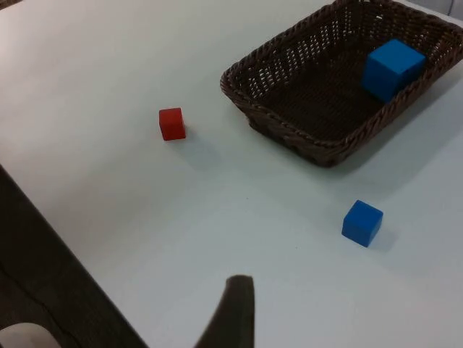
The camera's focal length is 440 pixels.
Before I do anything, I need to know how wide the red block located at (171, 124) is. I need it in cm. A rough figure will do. Probably around 3 cm.
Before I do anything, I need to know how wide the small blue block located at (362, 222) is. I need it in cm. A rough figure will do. Probably around 4 cm.
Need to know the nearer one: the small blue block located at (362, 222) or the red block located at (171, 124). It looks like the small blue block is nearer.
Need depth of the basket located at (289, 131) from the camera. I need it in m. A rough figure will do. It's 0.49 m away.
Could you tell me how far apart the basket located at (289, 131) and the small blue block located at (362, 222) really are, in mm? 128 mm
